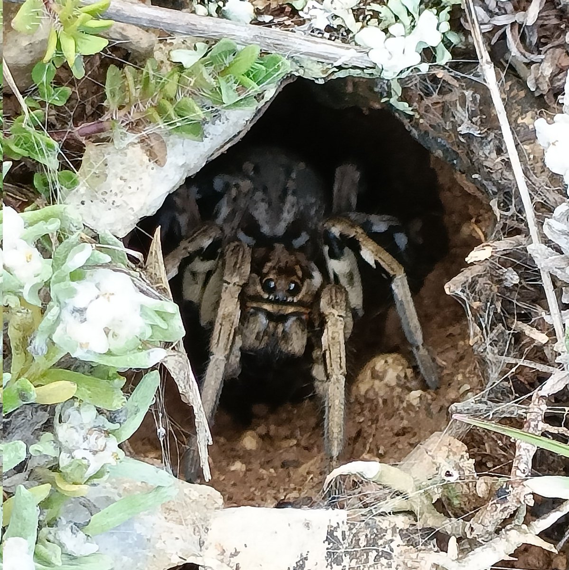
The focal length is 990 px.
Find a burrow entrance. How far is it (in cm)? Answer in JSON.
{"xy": [375, 339], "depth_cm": 12.6}
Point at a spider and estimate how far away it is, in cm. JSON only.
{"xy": [284, 272], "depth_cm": 12.2}
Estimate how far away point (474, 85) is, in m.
0.097
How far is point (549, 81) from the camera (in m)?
0.094
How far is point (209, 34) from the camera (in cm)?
8.8
